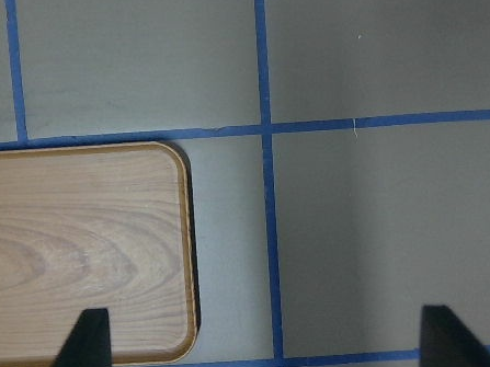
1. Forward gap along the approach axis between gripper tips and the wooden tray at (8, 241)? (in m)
roughly 0.345 meters
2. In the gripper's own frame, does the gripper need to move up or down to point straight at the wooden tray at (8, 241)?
down
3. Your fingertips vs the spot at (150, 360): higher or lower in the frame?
higher
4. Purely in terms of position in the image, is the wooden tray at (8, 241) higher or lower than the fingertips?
higher
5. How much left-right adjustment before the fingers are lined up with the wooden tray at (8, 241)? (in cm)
left by 22.9 centimeters
